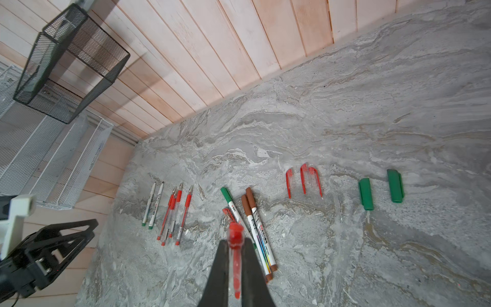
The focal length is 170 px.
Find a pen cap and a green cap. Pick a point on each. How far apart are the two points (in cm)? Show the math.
Pen cap: pixel (248, 190), depth ≈ 35.4 cm
Green cap: pixel (224, 190), depth ≈ 39.1 cm
Offset in the image plane ≈ 5.2 cm
Depth offset = 39.1 − 35.4 = 3.7 cm
Total distance = √(offset in the image plane² + depth offset²) = √(5.2² + 3.7²) = 6.4 cm
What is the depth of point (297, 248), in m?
0.270
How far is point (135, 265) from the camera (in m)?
0.465
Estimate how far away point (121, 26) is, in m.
0.457
